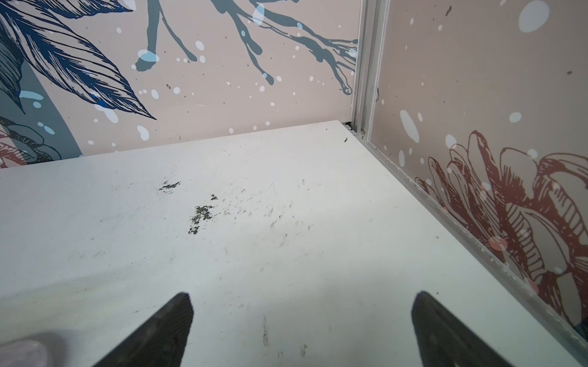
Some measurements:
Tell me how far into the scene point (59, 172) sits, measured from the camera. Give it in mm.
roughly 390 mm
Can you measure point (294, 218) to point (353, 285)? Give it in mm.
roughly 101 mm
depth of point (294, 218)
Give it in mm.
roughly 283 mm
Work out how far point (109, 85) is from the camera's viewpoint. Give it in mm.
roughly 397 mm
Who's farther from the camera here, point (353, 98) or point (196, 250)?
point (353, 98)
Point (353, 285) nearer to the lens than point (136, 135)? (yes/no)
yes
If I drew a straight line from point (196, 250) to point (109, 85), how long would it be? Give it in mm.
roughly 345 mm
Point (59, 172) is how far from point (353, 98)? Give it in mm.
roughly 563 mm
